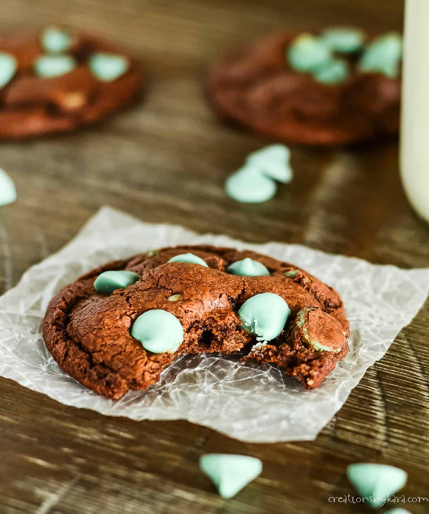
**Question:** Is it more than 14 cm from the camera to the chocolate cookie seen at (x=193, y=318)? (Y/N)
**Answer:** Y

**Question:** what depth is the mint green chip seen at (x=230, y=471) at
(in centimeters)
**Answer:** 21.8 cm

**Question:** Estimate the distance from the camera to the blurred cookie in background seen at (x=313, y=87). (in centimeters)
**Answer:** 35.1 cm

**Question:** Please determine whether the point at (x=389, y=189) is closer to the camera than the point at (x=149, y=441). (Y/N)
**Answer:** N

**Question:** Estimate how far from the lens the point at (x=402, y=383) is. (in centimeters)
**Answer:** 24.5 cm

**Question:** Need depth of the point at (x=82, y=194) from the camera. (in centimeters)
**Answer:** 32.2 cm

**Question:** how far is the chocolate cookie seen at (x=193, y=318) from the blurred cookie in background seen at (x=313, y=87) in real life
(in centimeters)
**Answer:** 14.0 cm

